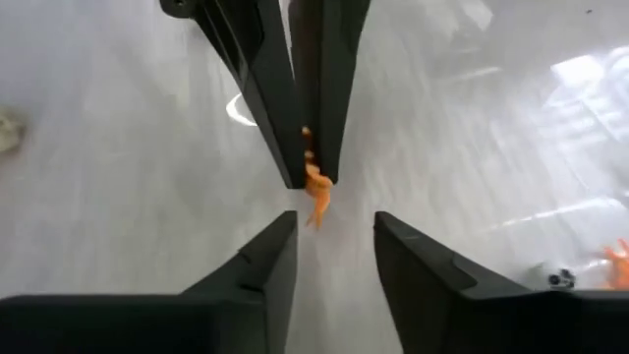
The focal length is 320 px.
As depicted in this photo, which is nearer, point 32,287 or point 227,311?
point 227,311

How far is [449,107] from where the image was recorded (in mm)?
155

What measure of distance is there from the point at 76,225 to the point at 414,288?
0.138 metres

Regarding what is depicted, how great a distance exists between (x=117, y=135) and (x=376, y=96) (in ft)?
0.424

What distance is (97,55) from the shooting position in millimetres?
181

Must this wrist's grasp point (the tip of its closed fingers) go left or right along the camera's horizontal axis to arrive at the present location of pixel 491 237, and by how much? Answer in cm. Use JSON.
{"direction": "right", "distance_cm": 6.0}

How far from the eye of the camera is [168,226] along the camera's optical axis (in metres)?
0.132

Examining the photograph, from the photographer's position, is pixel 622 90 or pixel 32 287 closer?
pixel 32 287

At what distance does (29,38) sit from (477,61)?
0.849 feet

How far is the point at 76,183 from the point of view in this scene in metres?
0.143

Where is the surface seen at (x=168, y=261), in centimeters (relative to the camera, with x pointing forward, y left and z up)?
(12.6, 5.7, -3.4)

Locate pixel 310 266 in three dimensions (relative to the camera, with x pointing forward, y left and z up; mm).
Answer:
(123, 1, -35)

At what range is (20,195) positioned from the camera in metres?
0.142

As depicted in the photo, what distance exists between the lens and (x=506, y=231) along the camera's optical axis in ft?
0.414

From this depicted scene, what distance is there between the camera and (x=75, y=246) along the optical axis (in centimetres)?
13.0

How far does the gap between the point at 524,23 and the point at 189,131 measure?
0.639 feet

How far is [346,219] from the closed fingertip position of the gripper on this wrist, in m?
0.022

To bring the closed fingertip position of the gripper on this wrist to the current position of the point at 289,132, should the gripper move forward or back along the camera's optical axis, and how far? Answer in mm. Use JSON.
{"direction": "back", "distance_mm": 21}

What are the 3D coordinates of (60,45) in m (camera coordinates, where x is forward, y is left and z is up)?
(0.186, 0.149, 0.077)

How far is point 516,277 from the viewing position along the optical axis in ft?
0.387

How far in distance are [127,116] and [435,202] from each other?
0.502 feet

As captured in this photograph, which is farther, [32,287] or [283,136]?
[32,287]

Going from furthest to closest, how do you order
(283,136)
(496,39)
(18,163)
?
1. (496,39)
2. (18,163)
3. (283,136)

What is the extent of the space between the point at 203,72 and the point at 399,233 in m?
0.138

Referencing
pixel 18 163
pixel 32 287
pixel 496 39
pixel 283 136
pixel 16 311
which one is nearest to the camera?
pixel 16 311

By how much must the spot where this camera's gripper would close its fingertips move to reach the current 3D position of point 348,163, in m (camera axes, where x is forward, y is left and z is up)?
(0.034, -0.005, 0.024)

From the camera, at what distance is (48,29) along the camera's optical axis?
0.633ft
